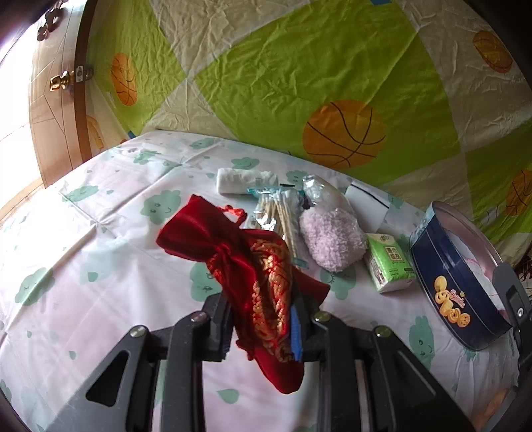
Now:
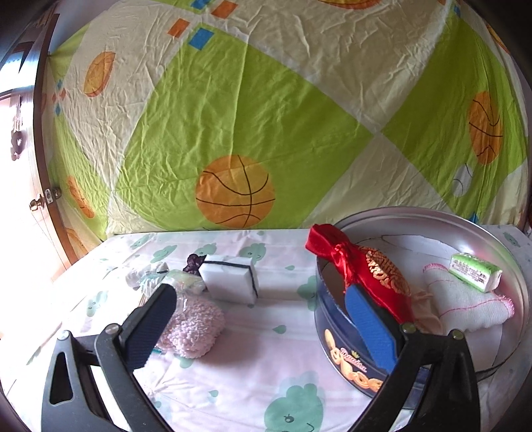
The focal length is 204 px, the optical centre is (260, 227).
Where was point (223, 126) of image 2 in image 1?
[371, 78]
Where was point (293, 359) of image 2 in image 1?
[412, 295]
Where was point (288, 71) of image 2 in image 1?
[436, 75]
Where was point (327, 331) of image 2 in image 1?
[441, 277]
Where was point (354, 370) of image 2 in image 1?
[454, 306]
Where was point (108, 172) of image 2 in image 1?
[194, 57]
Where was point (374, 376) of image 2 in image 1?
[467, 311]
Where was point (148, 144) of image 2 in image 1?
[276, 47]
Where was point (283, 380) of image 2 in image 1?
[411, 311]
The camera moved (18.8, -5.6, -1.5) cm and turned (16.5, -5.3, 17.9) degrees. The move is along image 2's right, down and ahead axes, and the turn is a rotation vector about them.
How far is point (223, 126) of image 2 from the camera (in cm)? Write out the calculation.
Match in image 1: (371, 78)
Lens distortion: too large to triangulate
Depth: about 29.1 cm
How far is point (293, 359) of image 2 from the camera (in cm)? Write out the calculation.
Match in image 1: (412, 295)
Lens distortion: too large to triangulate
Depth: about 15.6 cm
